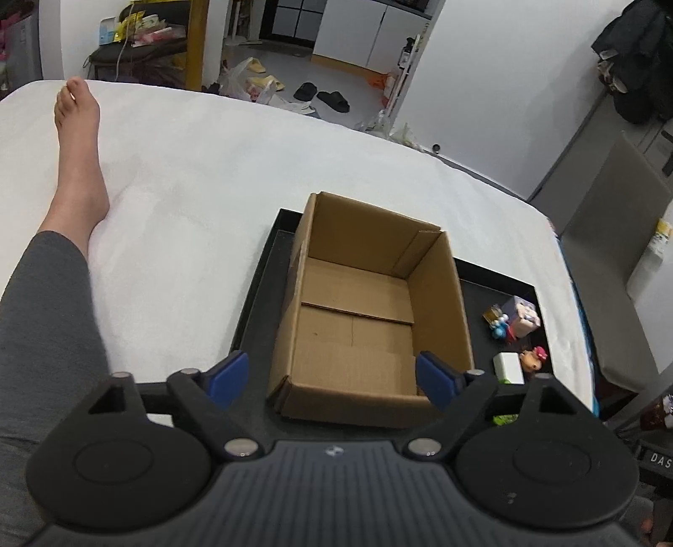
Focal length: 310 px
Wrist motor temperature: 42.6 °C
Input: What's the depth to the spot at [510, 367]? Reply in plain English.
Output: The camera is 35.1 centimetres from the spot at [510, 367].
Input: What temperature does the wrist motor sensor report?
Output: 42.6 °C
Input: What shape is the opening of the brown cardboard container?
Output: Its opening is roughly rectangular.
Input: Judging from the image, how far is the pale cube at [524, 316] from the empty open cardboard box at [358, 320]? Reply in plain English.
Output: That's roughly 24.4 centimetres.
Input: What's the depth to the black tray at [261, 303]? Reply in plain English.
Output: 34.0 centimetres.
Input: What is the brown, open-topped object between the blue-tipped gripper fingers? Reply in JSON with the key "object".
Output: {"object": "cardboard box"}
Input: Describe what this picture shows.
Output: A gripper with blue fingertips is in front of an empty cardboard box on a black tray with small toys, on a white-covered surface where a person's bare foot is also resting.
